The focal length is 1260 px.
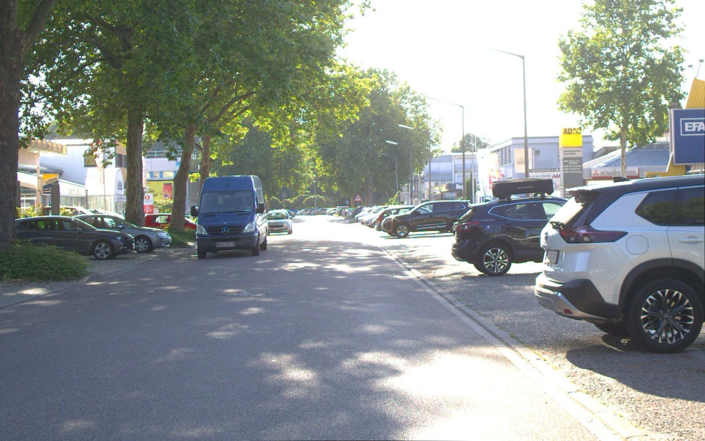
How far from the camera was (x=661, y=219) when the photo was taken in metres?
12.2

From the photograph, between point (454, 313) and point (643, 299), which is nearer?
point (643, 299)

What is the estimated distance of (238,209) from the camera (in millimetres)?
40397

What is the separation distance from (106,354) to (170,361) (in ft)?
3.36

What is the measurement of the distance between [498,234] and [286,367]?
1553cm

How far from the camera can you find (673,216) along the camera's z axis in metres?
12.3

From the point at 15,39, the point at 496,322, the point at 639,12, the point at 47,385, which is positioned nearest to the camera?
the point at 47,385

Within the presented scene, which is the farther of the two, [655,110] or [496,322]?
[655,110]

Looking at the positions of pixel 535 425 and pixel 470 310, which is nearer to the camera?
pixel 535 425

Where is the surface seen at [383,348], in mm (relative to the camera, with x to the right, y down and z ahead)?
(336, 1312, 12507)

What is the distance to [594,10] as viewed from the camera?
71.7 metres

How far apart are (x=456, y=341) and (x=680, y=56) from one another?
193 feet

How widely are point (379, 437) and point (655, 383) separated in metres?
3.18

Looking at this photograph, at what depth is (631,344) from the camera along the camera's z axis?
1263 centimetres

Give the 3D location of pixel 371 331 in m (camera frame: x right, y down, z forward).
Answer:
(0.24, 1.32, 14.46)

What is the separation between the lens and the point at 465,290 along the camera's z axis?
21813 millimetres

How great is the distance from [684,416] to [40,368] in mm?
5621

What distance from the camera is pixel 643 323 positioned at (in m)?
12.0

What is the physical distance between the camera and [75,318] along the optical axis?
1693 centimetres

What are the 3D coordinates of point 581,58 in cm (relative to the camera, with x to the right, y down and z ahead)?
(1330, -902, 7245)

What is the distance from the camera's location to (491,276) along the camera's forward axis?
84.9 feet

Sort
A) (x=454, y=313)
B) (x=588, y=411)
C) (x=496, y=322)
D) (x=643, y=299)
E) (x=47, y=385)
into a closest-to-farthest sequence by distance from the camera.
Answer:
(x=588, y=411), (x=47, y=385), (x=643, y=299), (x=496, y=322), (x=454, y=313)

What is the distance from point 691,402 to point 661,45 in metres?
64.4
